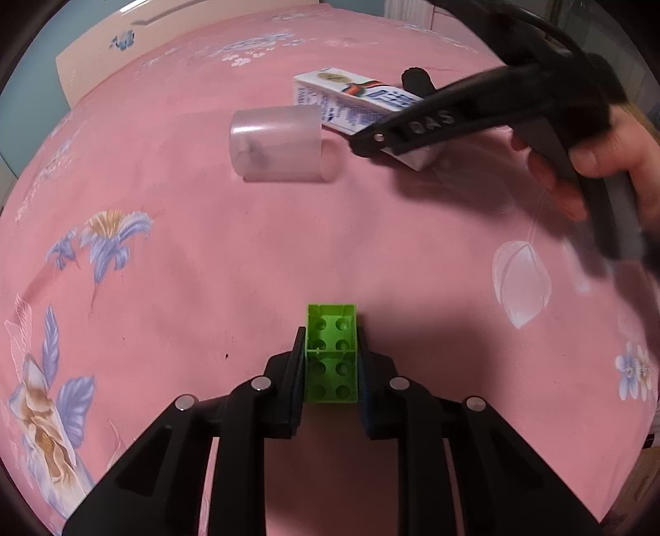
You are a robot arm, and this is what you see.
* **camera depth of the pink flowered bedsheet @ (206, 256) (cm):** 13.1
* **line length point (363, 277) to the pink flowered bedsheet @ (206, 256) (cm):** 8.9
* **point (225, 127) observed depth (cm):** 19.2
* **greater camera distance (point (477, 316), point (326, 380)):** point (477, 316)
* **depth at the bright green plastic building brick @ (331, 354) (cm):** 9.6
